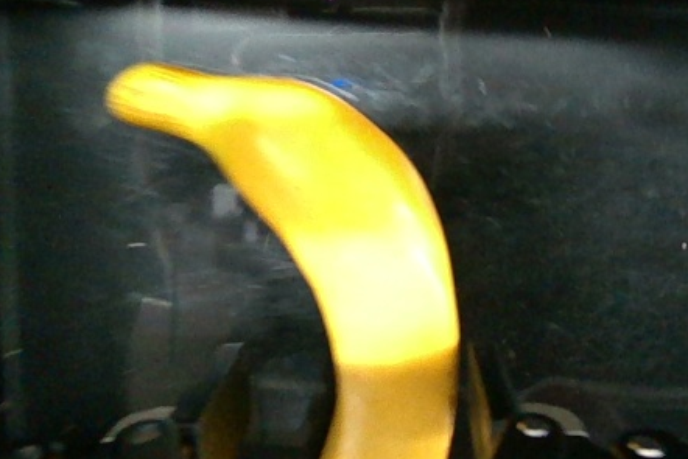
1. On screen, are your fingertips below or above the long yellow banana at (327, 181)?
In the image, the fingertips are below the long yellow banana at (327, 181).
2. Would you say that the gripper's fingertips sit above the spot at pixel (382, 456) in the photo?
Yes.
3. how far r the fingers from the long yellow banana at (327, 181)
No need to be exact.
Estimated at 2 inches.
